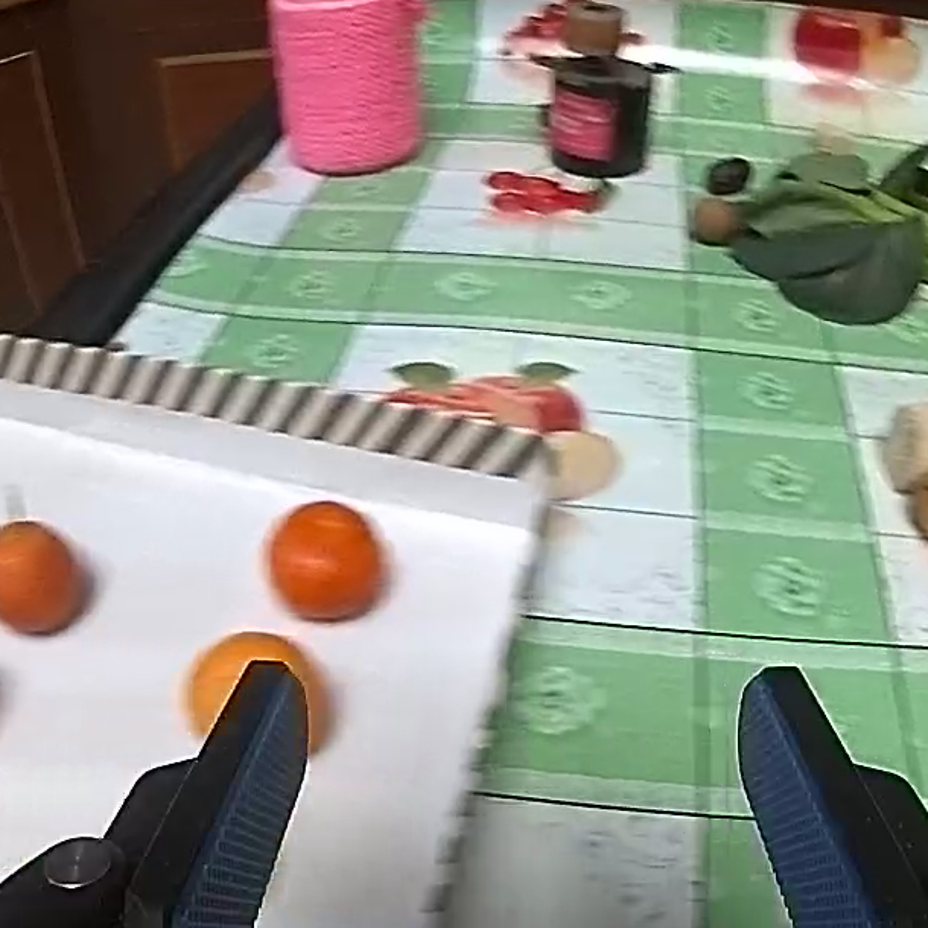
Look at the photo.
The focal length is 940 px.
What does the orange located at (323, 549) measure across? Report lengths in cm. 3.2
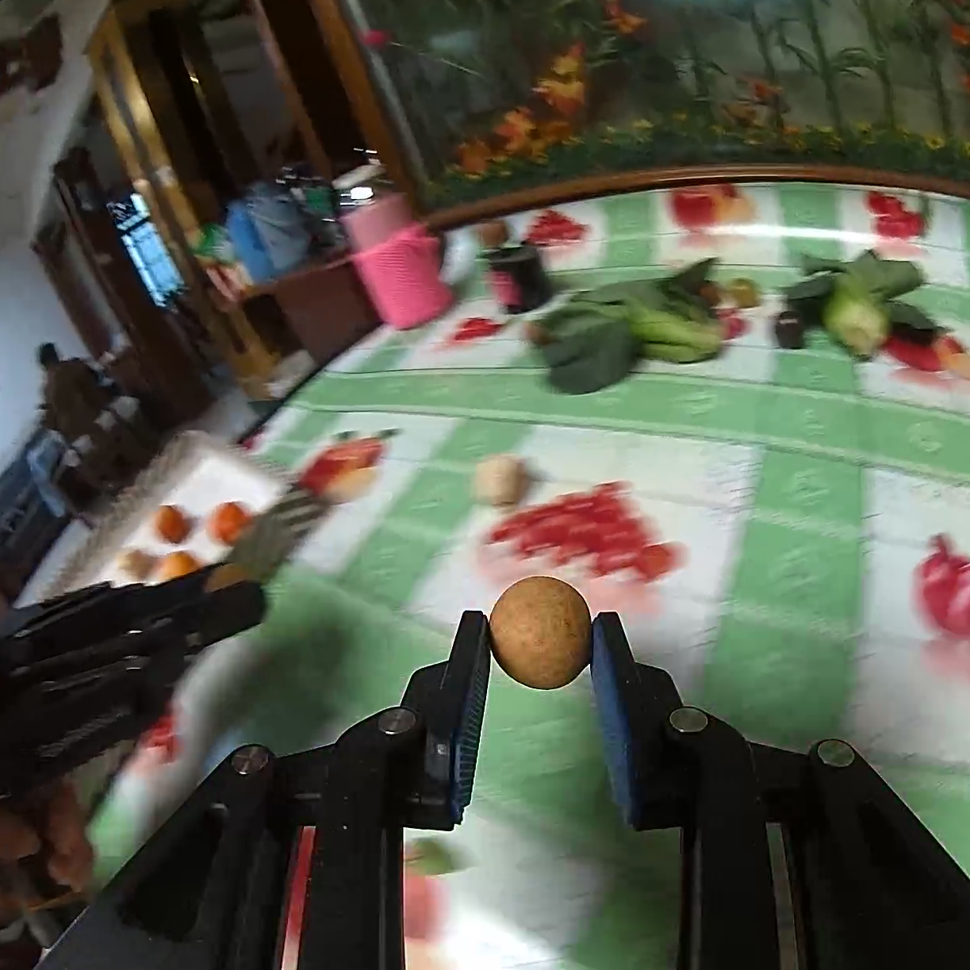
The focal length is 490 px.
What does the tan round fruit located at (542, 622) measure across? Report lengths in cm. 2.4
